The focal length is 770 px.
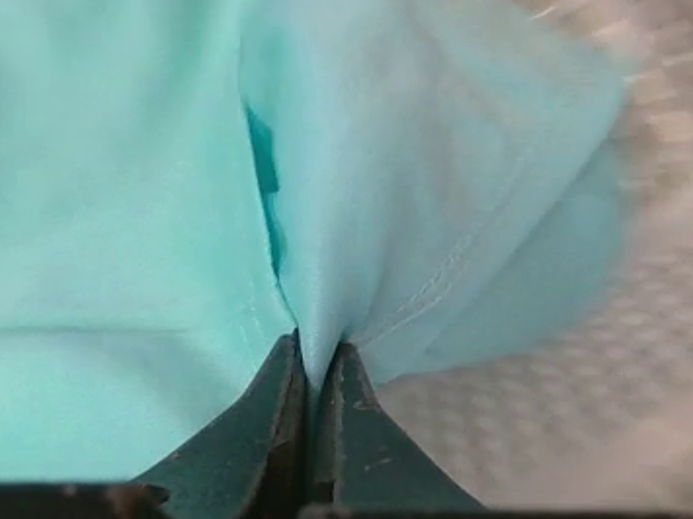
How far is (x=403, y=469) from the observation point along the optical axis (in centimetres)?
8.5

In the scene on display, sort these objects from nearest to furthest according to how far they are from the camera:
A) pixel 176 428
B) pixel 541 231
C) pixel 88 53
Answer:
pixel 176 428 → pixel 541 231 → pixel 88 53

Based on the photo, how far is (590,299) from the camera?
9.79 inches

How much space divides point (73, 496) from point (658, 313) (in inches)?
8.15

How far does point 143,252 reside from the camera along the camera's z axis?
0.835 ft

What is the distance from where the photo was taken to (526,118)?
23.8cm

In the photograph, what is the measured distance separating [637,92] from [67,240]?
20.3 cm

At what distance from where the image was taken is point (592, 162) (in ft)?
0.858

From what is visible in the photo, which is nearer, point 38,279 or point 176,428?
point 176,428

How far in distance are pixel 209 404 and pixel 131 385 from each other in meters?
0.025

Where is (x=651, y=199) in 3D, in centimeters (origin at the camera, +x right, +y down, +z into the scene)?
(10.7, -2.1, 26.6)

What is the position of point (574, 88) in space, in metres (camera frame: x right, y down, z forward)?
(0.075, -0.056, 0.250)

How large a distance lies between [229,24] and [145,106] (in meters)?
0.040

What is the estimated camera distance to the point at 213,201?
247mm

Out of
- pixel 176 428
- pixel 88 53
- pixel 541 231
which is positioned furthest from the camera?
pixel 88 53

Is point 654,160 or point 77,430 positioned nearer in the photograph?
point 77,430

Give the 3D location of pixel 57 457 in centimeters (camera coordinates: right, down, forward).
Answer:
(-8.7, 6.0, 23.1)

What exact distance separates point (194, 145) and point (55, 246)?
58mm

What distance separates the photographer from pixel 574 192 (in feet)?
0.843

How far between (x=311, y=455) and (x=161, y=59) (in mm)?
202

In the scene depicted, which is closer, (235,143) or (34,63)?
(235,143)

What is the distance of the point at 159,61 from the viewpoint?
0.265 m

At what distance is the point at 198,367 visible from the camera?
24.1 centimetres
